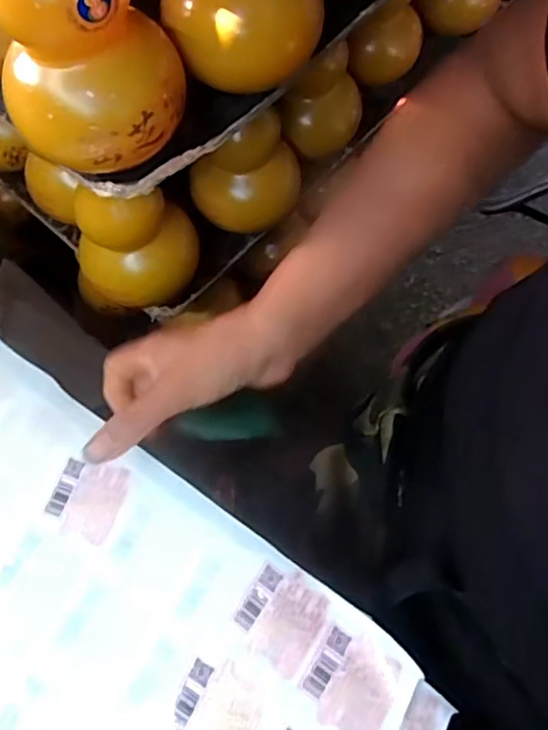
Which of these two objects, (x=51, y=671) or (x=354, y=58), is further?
(x=354, y=58)

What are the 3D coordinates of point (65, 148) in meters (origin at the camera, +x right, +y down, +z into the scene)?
(-0.118, -0.125, 0.316)

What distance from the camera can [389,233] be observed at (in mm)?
327

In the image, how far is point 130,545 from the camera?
360mm

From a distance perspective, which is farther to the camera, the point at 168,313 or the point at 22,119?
the point at 168,313

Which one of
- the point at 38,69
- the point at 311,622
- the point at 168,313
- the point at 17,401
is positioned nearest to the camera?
the point at 38,69

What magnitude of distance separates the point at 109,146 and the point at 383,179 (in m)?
0.155

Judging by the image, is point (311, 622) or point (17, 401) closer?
point (311, 622)

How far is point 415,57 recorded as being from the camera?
0.596 m

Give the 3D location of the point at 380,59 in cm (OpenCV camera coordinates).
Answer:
(11.5, -33.3, 58.4)

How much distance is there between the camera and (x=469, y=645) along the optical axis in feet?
1.067

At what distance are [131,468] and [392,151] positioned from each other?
0.809 feet

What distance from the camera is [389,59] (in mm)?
587

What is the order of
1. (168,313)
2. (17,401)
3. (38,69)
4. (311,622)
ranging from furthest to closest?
(168,313) → (17,401) → (311,622) → (38,69)

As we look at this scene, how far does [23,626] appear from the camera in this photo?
350mm

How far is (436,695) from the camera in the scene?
1.073 ft

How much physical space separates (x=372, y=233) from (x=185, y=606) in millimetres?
236

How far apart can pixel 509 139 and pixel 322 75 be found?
0.239 m

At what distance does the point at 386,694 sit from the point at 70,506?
0.674 ft

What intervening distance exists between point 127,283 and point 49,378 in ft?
0.377

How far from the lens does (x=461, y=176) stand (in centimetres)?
32.7

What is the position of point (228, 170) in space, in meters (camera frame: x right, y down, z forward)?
(-0.039, -0.172, 0.484)

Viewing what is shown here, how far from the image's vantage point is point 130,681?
0.339 m
